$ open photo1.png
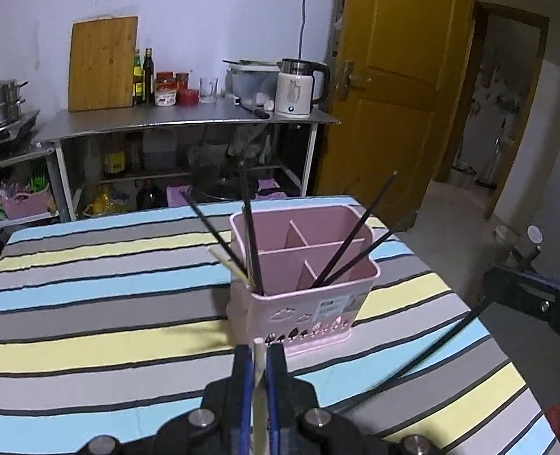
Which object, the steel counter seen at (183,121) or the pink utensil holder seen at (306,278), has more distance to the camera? steel counter
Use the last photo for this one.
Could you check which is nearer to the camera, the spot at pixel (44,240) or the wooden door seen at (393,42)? spot at pixel (44,240)
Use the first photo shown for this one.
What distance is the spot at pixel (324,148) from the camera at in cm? 150.1
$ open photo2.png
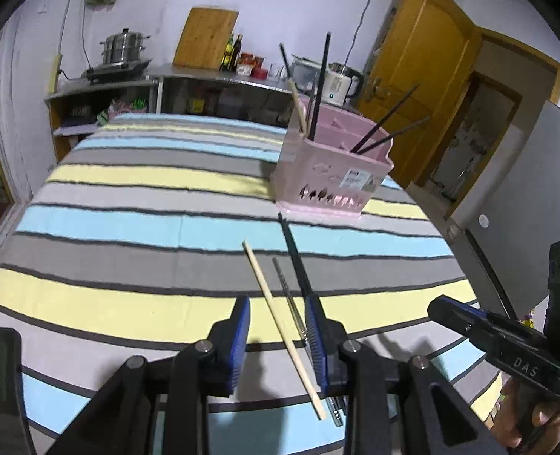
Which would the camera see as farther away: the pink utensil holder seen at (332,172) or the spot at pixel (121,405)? pink utensil holder seen at (332,172)
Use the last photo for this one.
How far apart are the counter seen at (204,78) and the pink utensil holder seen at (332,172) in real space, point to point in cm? 99.4
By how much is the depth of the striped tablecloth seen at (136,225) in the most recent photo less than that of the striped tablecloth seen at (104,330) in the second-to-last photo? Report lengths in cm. 10.7
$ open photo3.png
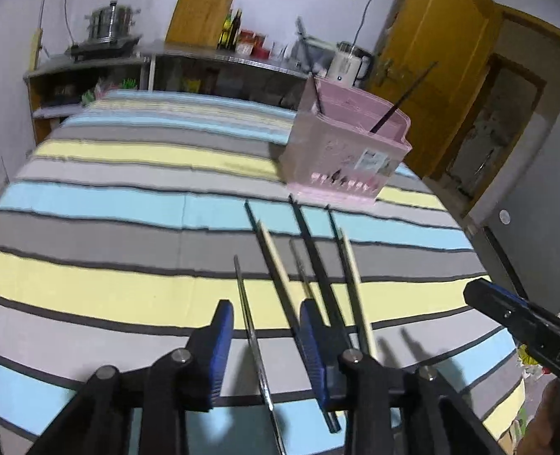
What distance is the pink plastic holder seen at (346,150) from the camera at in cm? 29.2
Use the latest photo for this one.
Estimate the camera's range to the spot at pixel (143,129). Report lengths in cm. 33.3
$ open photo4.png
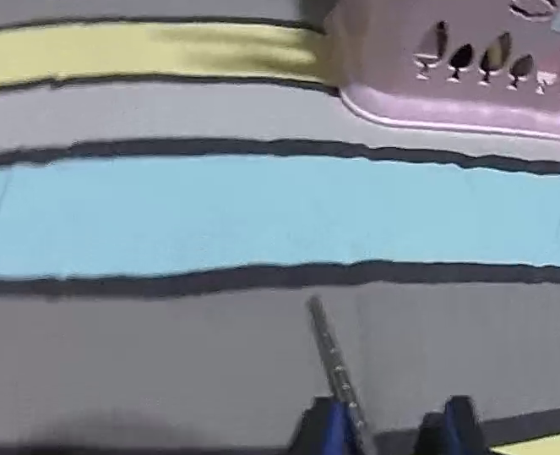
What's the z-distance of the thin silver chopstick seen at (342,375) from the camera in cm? 12.7
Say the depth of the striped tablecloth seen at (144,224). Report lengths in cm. 15.6
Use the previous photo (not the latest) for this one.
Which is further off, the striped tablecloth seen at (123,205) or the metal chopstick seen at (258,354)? striped tablecloth
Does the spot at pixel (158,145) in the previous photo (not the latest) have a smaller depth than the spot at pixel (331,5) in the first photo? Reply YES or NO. YES.
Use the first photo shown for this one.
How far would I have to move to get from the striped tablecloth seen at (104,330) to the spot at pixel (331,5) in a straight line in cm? 175.8
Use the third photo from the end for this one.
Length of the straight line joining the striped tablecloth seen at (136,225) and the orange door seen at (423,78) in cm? 174.5
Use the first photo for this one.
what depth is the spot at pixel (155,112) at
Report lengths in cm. 118.1
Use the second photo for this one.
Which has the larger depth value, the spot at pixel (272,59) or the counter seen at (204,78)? spot at pixel (272,59)
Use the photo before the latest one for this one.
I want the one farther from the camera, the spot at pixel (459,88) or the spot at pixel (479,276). spot at pixel (459,88)
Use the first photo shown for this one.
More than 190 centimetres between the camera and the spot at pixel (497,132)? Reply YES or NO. YES.
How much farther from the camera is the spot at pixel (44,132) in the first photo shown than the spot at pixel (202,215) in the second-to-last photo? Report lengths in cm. 69.1
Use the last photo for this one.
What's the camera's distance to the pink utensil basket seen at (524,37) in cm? 17.7
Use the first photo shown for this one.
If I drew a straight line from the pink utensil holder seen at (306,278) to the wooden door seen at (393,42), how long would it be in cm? 141.7
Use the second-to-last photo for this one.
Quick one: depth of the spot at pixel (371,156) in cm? 30.3
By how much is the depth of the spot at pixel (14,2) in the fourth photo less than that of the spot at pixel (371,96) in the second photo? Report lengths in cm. 94.5
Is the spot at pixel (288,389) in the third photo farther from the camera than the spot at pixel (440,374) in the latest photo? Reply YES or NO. YES.
